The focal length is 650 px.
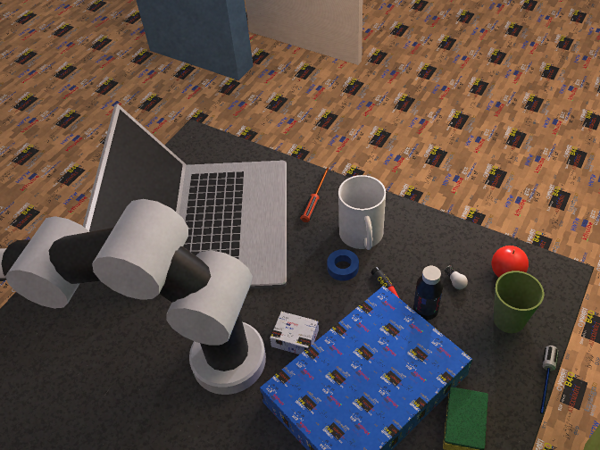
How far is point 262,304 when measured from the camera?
46.40 inches

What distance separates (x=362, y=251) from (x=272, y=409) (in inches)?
14.27

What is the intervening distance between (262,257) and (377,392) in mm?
363

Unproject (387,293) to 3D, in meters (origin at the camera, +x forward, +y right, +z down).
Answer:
(1.111, 0.152, 0.118)

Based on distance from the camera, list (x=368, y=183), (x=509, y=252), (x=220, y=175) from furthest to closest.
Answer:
(x=220, y=175), (x=368, y=183), (x=509, y=252)

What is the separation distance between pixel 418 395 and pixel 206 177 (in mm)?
655

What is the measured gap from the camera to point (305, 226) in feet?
4.24

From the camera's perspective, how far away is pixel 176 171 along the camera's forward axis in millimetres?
1365

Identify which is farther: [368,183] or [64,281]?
[368,183]

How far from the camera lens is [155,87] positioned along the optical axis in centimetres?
272.7

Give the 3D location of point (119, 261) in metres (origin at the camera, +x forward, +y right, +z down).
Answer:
(0.847, -0.232, 0.047)

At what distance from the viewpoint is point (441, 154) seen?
2380 millimetres

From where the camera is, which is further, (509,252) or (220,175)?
(220,175)

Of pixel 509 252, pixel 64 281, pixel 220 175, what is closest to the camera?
pixel 64 281

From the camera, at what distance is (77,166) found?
244.5 cm

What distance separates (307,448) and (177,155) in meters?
0.73

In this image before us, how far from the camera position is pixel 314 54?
110.87 inches

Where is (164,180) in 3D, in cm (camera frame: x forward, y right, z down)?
(131.7, -27.1, -8.9)

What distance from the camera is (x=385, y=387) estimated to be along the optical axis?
1.00 m

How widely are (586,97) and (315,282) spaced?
185.0cm

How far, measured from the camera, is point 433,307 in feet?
3.63

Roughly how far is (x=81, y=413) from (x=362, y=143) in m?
1.62
